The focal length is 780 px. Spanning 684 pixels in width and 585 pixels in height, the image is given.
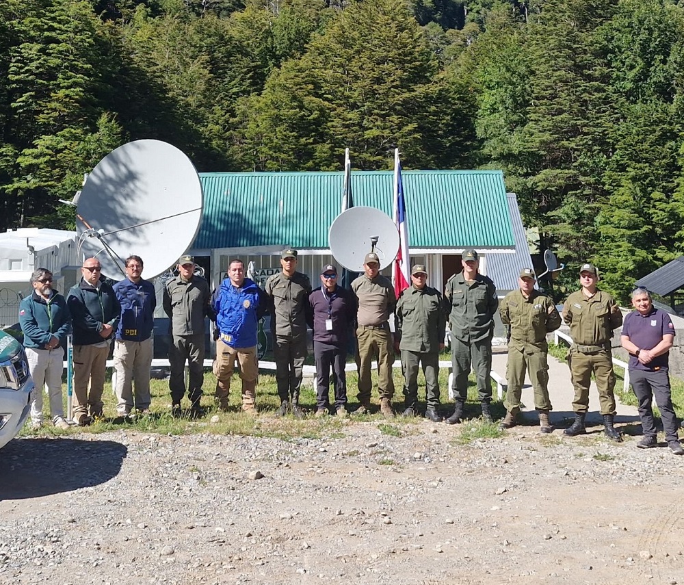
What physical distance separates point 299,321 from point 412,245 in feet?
29.1

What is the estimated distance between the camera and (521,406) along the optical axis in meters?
9.89

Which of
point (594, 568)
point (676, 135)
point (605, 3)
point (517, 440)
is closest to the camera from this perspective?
point (594, 568)

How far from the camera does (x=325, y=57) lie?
188 ft

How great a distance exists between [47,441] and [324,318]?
3.47m

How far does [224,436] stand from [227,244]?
9.90m

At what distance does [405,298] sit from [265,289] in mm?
1838

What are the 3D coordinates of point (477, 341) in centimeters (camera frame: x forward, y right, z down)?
(942, 162, 59)

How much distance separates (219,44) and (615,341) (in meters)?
58.8

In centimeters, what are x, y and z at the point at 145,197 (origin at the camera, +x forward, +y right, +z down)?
(1227, -308, -149)

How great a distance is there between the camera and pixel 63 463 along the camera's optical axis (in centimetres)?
771

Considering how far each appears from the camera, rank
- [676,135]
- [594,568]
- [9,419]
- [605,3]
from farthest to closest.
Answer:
[605,3] → [676,135] → [9,419] → [594,568]

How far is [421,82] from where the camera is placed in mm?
52875

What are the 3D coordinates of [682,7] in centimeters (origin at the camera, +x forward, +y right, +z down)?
(5672, 2464, -2061)

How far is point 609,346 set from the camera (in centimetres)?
907

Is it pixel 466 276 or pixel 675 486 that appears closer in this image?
pixel 675 486

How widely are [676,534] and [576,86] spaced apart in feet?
140

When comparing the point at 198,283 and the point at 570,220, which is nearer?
the point at 198,283

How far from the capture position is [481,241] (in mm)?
18250

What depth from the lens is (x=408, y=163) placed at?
48.2 meters

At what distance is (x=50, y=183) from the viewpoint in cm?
3741

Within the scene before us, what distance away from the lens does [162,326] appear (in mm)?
14883

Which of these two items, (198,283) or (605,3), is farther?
(605,3)
